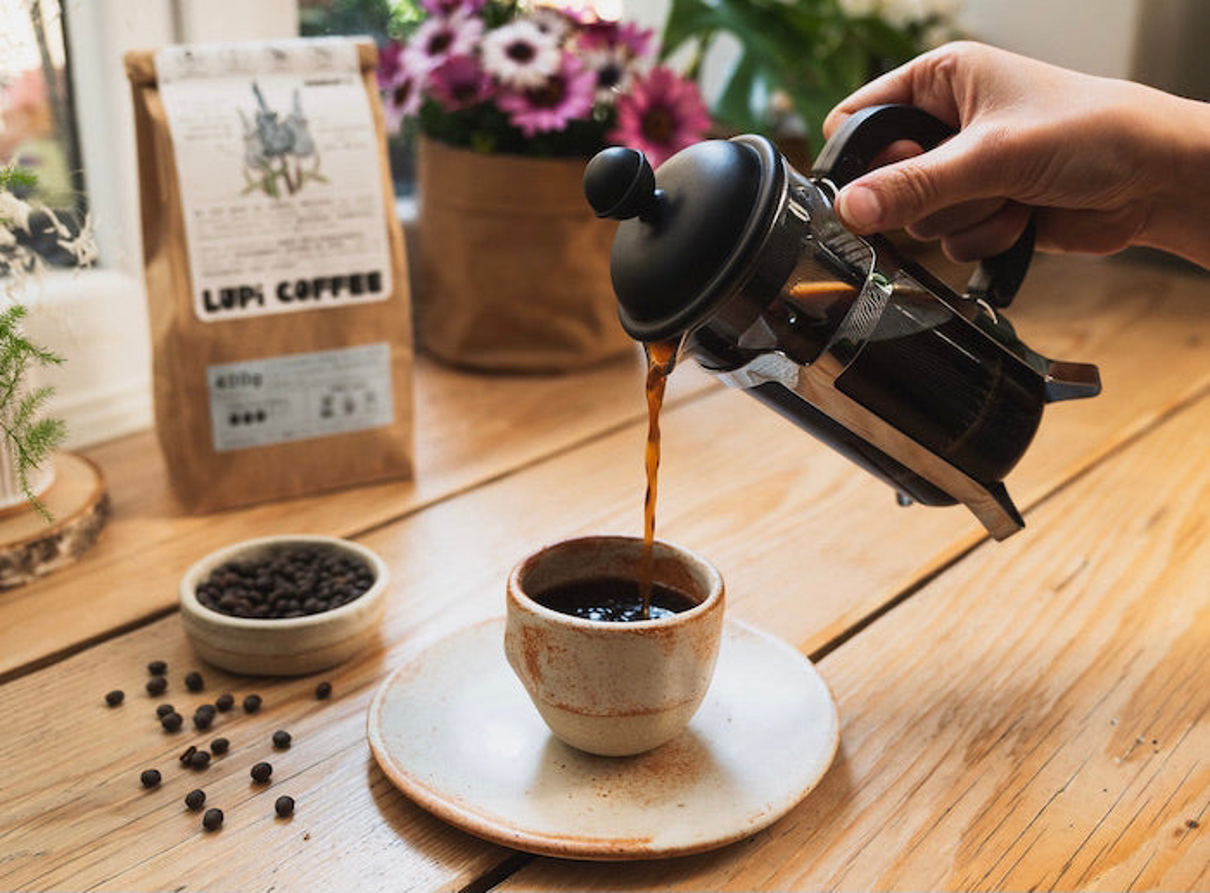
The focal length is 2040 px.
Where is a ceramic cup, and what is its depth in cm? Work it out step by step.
Pixel: (614, 655)
Edge pixels: (512, 572), (697, 707)
Apparent size = sqrt((697 - 512)^2 + (707 - 572)^2) = 229 px
Real size: about 8.4 cm
Depth = focal length * real size / apparent size = 2040 * 8.4 / 229 = 74.8 cm
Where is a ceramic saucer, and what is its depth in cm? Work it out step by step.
Pixel: (604, 797)
Edge pixels: (372, 748), (832, 755)
Apparent size = sqrt((832 - 372)^2 + (755 - 748)^2) = 460 px
Real size: about 17.3 cm
Depth = focal length * real size / apparent size = 2040 * 17.3 / 460 = 76.7 cm
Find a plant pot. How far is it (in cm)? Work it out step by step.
Pixel: (512, 265)
Edge pixels: (434, 140), (569, 370)
Apparent size = sqrt((569 - 434)^2 + (370 - 140)^2) = 267 px
Real size: about 15.2 cm
Depth = focal length * real size / apparent size = 2040 * 15.2 / 267 = 116.1 cm
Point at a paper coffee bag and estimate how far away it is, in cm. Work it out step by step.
Pixel: (272, 270)
Edge pixels: (251, 45), (292, 494)
Apparent size = sqrt((292 - 251)^2 + (494 - 45)^2) = 451 px
Real size: about 21.6 cm
Depth = focal length * real size / apparent size = 2040 * 21.6 / 451 = 97.7 cm
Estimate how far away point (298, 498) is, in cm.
100.7
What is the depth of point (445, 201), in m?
1.156
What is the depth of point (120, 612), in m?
0.886
